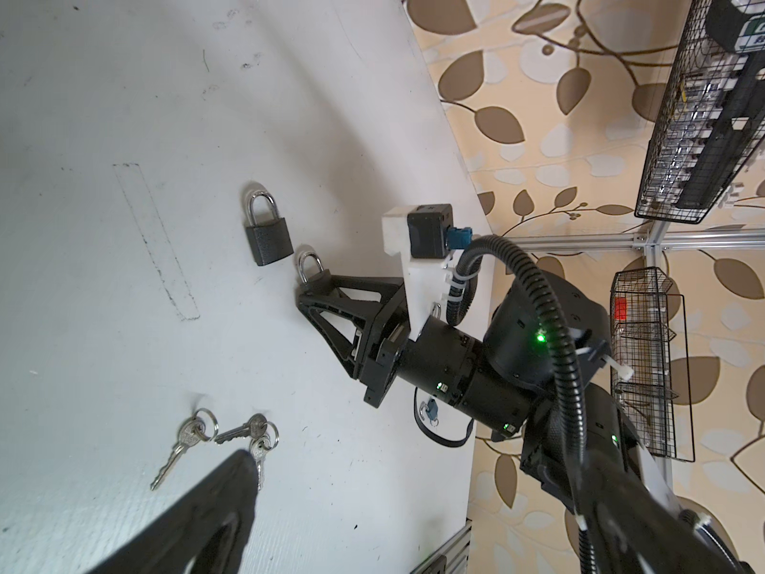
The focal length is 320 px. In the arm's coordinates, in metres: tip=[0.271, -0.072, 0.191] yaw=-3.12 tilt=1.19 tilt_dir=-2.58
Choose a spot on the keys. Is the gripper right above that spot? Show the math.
Keys: at (185, 443)
Where the gripper would land: (105, 395)
Error right in the image ≈ 0.040 m
Error up in the image ≈ -0.039 m
Image right, in the arm's axes = (cos(yaw), sin(yaw)) = (cos(-3.12), sin(-3.12)) = (-1.000, -0.022)
Image up, in the arm's axes = (-sin(yaw), cos(yaw)) = (0.022, -1.000)
Move = error right × image right + error up × image up = 0.040 × (-1.000, -0.022) + (-0.039) × (0.022, -1.000) = (-0.041, 0.038) m
Goal = tip + move = (0.271, -0.072) + (-0.041, 0.038) = (0.230, -0.034) m
Distance to move = √((-0.041)² + 0.038²) = 0.056 m
Lined up (within 0.02 m)? 0.056 ≥ 0.02, so no
